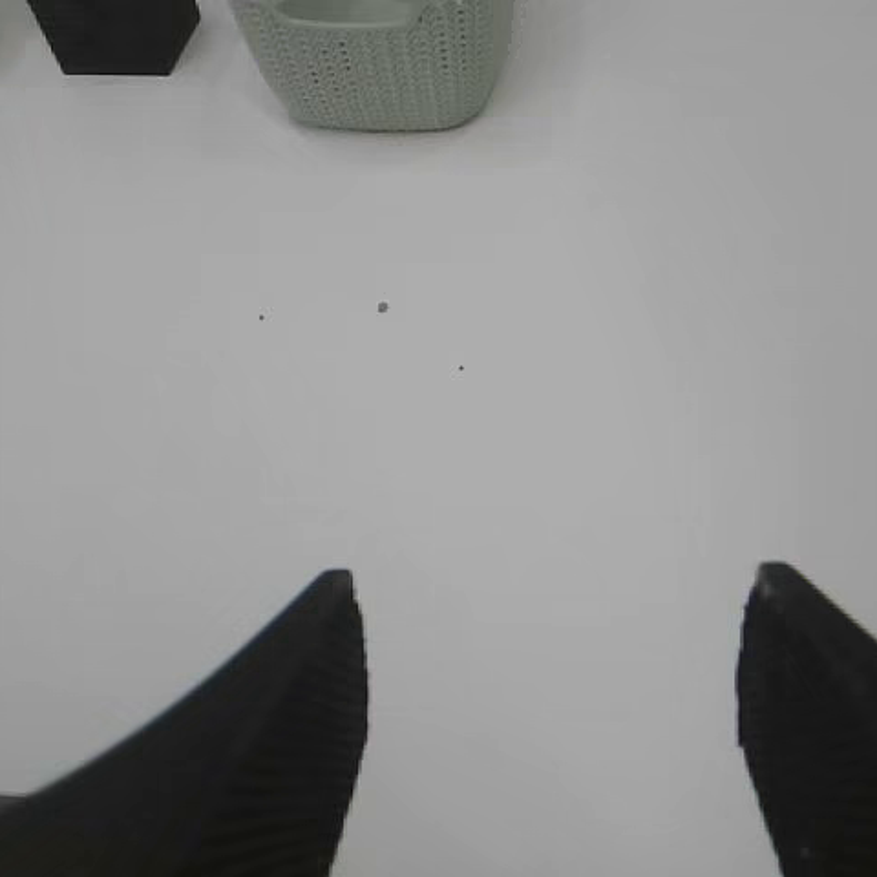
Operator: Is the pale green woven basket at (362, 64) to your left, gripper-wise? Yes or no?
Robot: yes
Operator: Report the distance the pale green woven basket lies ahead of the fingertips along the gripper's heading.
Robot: about 42.6 centimetres
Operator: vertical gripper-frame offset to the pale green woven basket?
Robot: up by 3.8 centimetres
